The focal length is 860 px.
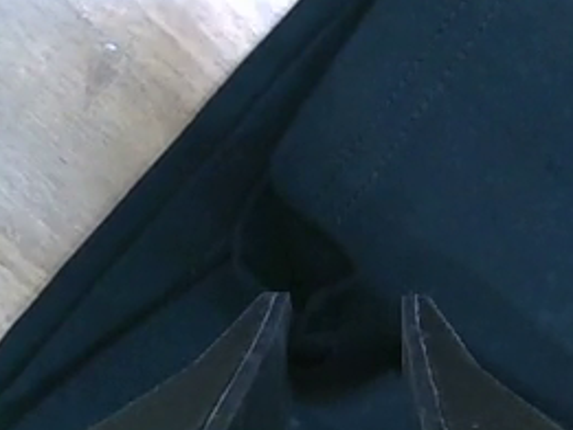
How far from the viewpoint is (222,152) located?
19.0cm

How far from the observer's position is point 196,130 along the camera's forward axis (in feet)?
0.62

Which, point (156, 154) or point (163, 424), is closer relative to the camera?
point (163, 424)

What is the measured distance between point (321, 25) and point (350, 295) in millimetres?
62

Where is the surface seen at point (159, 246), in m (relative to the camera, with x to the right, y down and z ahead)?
(-0.027, 0.007, 0.192)

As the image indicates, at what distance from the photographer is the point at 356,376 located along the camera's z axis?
0.672 ft

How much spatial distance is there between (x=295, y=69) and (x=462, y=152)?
43mm

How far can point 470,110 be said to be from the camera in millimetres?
195

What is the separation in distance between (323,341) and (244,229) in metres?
0.03

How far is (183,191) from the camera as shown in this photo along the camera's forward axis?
0.19 metres

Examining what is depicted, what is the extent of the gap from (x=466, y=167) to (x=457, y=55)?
2.6 centimetres

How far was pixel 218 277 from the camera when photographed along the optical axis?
19.5cm

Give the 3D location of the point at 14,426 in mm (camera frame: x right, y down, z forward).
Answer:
(-59, 46, 195)

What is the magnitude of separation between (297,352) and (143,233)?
0.145ft

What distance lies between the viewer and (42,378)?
19.3 centimetres

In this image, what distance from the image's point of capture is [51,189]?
18.6 centimetres

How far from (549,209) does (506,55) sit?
38 mm

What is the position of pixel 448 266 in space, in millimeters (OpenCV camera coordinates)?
(39, 12, 201)

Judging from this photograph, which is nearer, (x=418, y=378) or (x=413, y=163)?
(x=418, y=378)

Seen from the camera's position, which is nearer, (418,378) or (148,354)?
(418,378)

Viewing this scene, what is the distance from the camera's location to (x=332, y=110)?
192 mm
